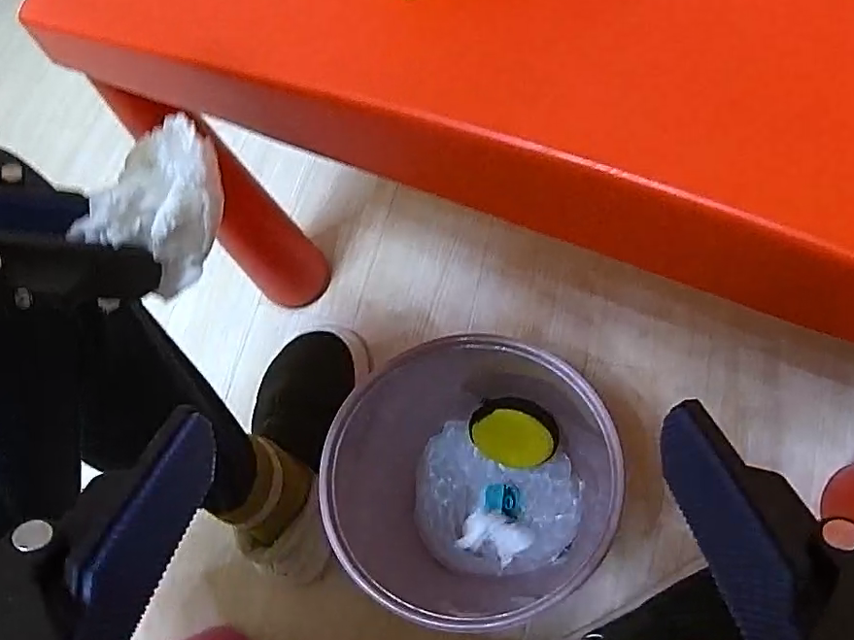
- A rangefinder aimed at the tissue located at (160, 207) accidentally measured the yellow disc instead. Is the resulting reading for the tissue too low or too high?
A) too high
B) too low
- A
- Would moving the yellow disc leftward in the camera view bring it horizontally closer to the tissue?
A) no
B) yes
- B
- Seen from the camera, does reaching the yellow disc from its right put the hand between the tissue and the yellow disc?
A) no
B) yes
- A
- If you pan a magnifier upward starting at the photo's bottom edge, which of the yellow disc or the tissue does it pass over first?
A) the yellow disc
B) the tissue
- A
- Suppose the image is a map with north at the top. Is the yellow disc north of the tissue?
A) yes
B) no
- B
